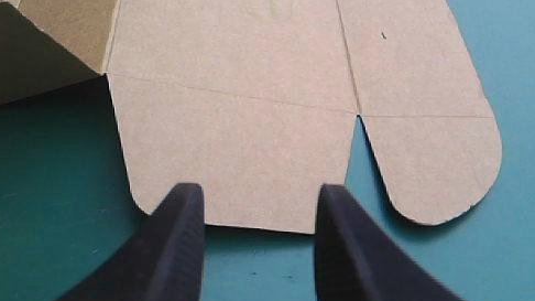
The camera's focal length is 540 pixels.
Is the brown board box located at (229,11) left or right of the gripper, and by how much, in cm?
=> left: 2.3 cm
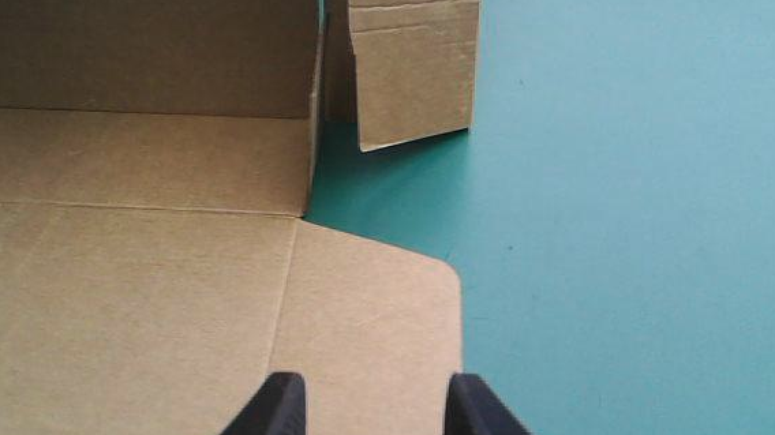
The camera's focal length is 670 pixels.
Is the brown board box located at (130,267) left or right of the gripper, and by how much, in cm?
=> left: 13.4 cm
